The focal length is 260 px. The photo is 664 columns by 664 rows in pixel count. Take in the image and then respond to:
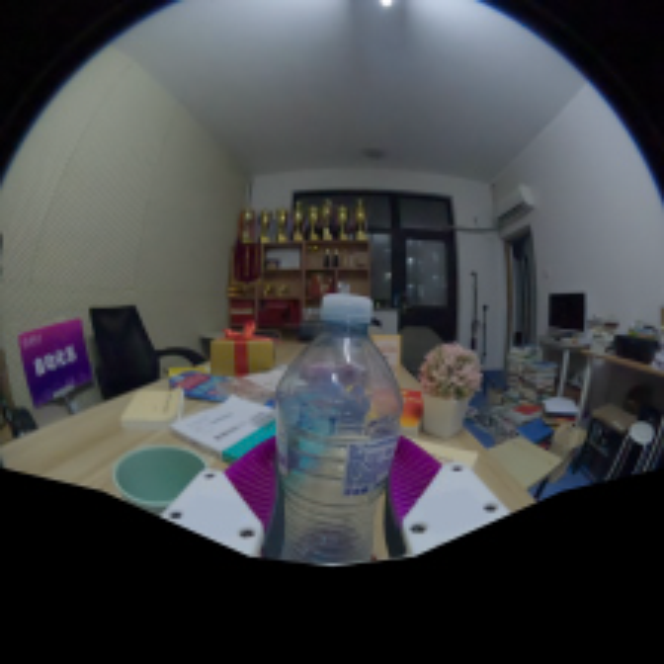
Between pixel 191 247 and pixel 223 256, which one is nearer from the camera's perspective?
pixel 191 247

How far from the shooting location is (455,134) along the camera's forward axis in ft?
6.716

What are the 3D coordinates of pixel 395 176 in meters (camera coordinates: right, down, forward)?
(0.899, -2.228, 3.193)

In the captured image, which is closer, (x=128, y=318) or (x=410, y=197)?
(x=128, y=318)

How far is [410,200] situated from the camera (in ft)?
10.641

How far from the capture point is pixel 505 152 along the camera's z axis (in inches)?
81.02

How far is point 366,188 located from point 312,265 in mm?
1383

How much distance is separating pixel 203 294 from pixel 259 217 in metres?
1.407

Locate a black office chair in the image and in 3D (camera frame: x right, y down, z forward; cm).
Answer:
[125, 345], at (-127.4, 9.2, 120.0)

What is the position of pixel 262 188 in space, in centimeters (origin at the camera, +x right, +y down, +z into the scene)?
(-107.4, -214.4, 338.3)

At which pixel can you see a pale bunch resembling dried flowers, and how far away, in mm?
(449,369), 390 mm

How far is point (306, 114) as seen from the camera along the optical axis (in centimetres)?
196.6

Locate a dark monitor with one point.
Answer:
(567, 312)

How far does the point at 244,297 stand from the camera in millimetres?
3301

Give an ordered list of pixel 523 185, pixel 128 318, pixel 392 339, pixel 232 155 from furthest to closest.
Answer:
pixel 232 155, pixel 523 185, pixel 128 318, pixel 392 339

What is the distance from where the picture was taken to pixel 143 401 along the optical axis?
430 mm

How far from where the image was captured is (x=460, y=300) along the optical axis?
3287 millimetres

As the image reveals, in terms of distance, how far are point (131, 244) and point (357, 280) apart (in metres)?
2.577

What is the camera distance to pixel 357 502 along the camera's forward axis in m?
0.093

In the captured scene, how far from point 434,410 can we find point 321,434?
1.235ft
